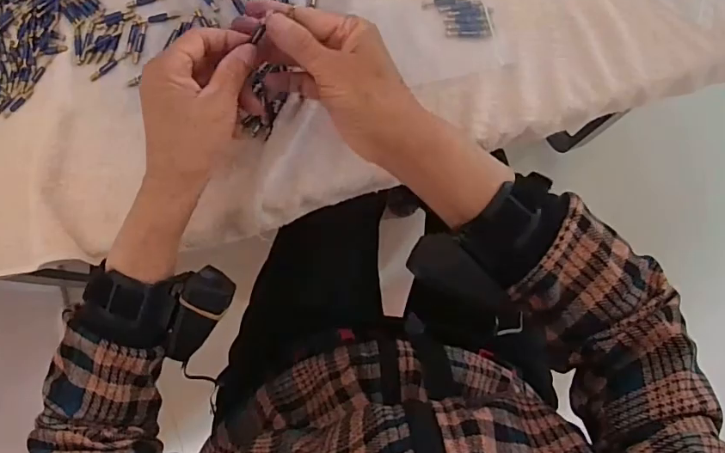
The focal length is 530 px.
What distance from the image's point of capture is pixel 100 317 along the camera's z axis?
1.018 feet

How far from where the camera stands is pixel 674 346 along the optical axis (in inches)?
11.48

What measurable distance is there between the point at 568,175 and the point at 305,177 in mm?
846

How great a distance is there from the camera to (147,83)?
0.994 ft

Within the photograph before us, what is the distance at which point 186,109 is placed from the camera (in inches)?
11.89

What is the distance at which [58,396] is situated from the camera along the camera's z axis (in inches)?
12.34

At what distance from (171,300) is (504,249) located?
22.0 centimetres

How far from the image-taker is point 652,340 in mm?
300

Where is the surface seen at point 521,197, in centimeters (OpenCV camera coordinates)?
(10.1, -1.6, 32.7)

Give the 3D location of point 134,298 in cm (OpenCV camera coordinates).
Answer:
(-14.4, 5.0, 31.8)

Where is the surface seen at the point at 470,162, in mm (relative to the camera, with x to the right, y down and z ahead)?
(68, -38, 322)

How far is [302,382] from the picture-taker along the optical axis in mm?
467

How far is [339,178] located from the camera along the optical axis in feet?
1.34

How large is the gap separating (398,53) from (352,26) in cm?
8.6

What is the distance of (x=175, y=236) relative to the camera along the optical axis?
0.32 m
